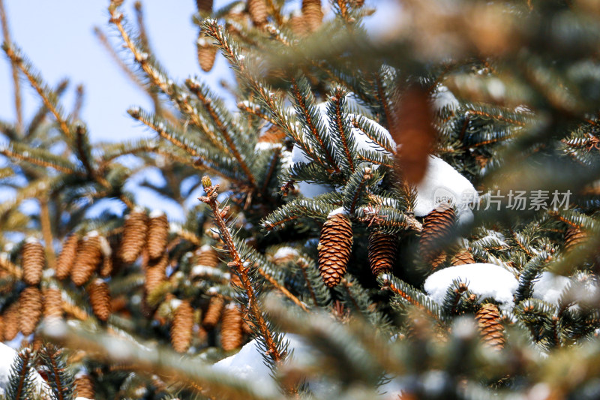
For this image, is the pine cone at <334, 248> less than 200 cm away from the camera? Write 1 for yes and 0 for no.
1
Depth to the pine branch at <241, 271>, please. Answer in a sentence.
Relative to the camera, the pine branch at <241, 271> sits at a depth of 96.1 cm.
The pine cone at <334, 248> from the pine branch at <241, 271>, distance? Answer in a sentence.
The estimated distance from the pine branch at <241, 271> to the pine cone at <334, 248> is 18.9 cm.
Work out how far the spot at pixel <580, 174> is from the camera's viewpoint. Answer in a sentence.
In camera coordinates, the spot at pixel <580, 174> has a depth of 73.2 cm.
Measure how far the spot at pixel <411, 203> and the spot at pixel <580, 174> are from each other. Answer in a sentence.
The distance from the spot at pixel <411, 203> to the spot at pixel <580, 174> is 41.9 cm.
